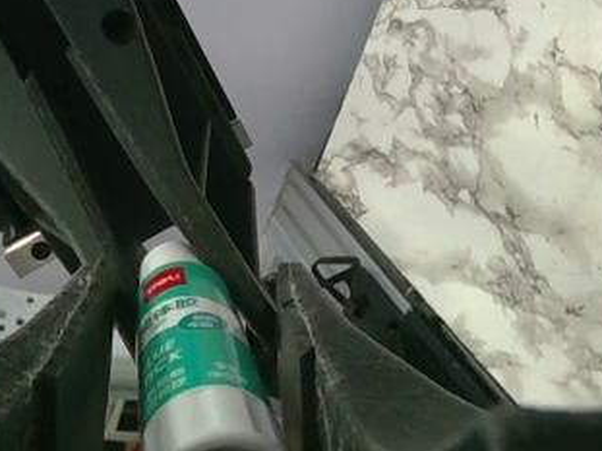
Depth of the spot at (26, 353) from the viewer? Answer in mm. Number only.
97

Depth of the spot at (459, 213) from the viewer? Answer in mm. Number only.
601

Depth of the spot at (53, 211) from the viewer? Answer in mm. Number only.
161

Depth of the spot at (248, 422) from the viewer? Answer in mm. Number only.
102

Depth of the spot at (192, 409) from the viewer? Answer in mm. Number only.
105

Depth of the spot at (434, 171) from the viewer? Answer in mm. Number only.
636

